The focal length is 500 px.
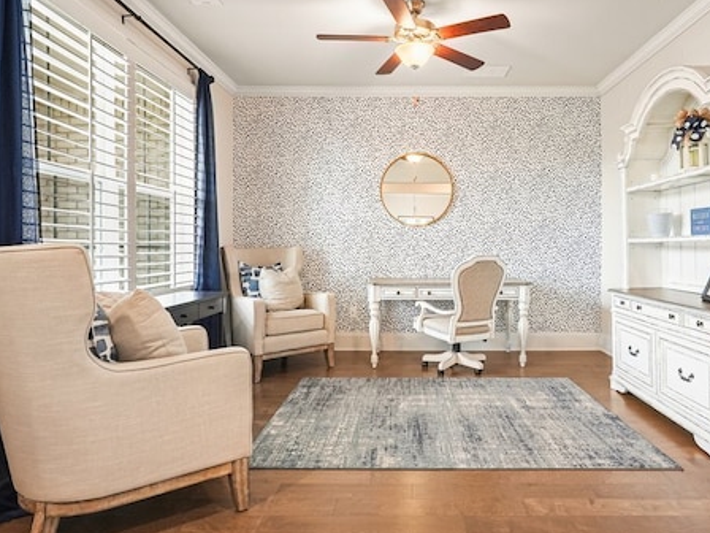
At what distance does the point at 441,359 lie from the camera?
170 inches

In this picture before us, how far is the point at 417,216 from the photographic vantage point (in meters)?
5.12

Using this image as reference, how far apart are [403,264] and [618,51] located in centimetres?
274

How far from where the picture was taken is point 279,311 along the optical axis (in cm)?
447

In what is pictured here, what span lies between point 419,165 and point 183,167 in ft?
7.36

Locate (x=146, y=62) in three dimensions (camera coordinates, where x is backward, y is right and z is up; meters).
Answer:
(-3.67, -1.47, 1.45)

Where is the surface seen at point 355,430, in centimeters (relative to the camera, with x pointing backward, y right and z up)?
(-297, 2, -95)

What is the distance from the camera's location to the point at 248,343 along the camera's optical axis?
4263 millimetres

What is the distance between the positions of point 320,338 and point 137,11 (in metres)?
2.81

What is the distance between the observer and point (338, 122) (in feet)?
16.9

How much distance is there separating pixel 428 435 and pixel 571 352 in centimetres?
266

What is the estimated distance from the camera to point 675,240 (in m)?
3.04

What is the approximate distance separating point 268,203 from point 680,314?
3.86 m

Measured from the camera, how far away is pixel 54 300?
1.74 meters

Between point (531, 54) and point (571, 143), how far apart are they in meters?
1.24

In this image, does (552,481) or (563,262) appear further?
(563,262)

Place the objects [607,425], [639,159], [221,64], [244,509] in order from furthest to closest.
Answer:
1. [221,64]
2. [639,159]
3. [607,425]
4. [244,509]

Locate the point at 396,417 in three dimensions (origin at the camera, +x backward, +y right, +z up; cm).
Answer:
(-317, 27, -95)

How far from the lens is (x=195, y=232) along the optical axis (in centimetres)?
438

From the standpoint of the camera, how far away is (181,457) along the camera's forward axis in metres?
2.02

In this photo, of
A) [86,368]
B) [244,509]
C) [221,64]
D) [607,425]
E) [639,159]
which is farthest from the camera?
[221,64]

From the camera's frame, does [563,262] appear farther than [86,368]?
Yes

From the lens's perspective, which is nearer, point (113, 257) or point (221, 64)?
point (113, 257)
